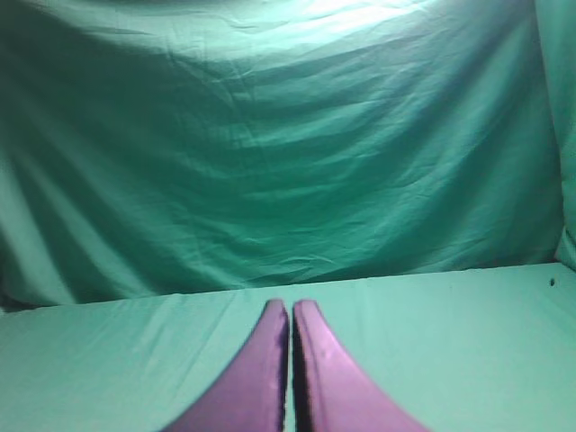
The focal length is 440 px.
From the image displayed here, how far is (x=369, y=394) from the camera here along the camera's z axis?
0.242 ft

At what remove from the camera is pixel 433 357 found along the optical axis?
52.2 cm

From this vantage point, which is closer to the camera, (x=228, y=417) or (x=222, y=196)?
(x=228, y=417)

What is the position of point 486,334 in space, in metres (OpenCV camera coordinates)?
(0.240, 0.164, 0.543)

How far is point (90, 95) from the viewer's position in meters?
0.744

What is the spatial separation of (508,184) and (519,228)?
7.3 cm

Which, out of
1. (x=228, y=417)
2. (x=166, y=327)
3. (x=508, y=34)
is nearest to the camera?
(x=228, y=417)

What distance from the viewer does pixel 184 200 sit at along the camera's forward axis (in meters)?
0.815

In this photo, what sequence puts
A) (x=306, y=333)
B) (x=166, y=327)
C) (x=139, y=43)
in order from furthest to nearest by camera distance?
(x=166, y=327)
(x=139, y=43)
(x=306, y=333)

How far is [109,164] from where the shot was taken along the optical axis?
81.1cm

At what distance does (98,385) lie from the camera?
61.0cm

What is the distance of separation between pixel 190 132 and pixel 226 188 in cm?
11.4

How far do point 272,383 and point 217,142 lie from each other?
0.690m

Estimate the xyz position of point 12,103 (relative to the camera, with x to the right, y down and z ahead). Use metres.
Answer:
(-0.494, -0.172, 0.791)

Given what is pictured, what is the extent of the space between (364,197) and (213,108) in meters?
0.286

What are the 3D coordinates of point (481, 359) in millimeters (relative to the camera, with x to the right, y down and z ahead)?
(217, 181, 503)

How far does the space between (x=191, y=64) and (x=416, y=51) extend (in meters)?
0.333

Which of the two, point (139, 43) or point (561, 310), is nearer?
point (561, 310)

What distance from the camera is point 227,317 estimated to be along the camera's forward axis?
71.7cm

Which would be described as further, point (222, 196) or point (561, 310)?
point (222, 196)

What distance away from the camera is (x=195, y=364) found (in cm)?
60.7

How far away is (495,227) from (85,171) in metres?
0.716

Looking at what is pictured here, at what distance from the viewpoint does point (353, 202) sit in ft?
2.435
